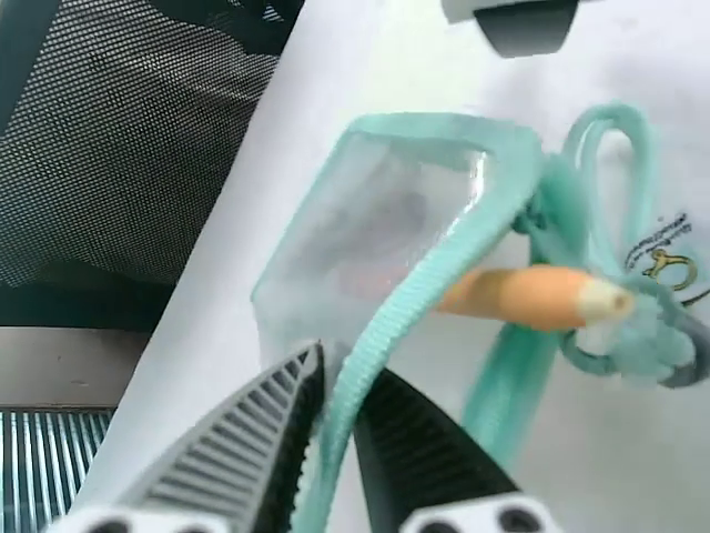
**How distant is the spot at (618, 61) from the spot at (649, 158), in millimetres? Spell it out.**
forty-two millimetres

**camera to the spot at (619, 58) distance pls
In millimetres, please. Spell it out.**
one hundred eighty-seven millimetres

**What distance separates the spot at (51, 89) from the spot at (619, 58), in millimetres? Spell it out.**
four hundred twenty-seven millimetres

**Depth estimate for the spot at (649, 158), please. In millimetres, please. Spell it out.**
one hundred seventy millimetres

